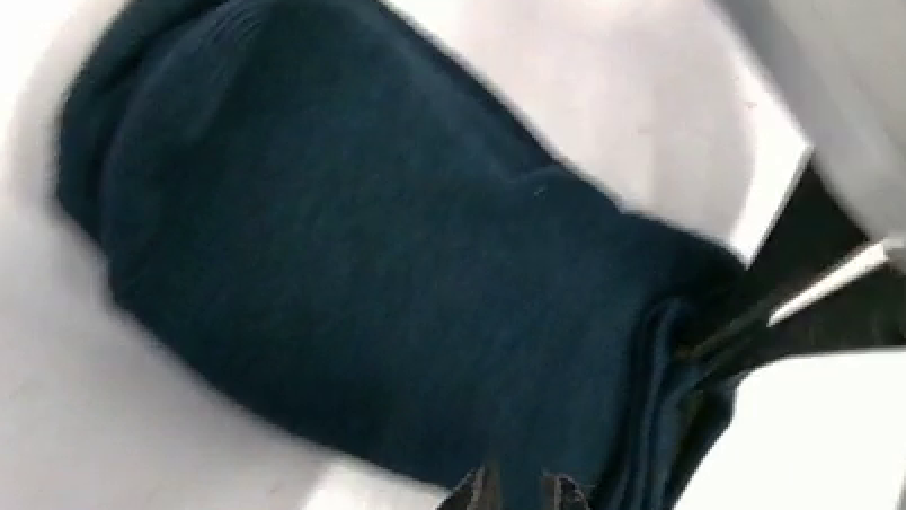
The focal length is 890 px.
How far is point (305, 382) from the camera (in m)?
0.175
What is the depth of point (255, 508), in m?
0.176
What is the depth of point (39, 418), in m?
0.152
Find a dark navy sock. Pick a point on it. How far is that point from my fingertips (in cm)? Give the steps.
Where the fingertips would meet: pixel (520, 492), depth ≈ 14.9 cm
Dark navy sock: pixel (312, 201), depth ≈ 17.2 cm
Forward = object depth − fingertip depth = 17.2 − 14.9 = 2.3 cm
Right of the fingertips ≈ -4.2 cm
Down from the fingertips ≈ -5.4 cm
Total distance = √(forward² + right² + down²) = √(2.3² + (-4.2)² + (-5.4)²) = 7.2 cm
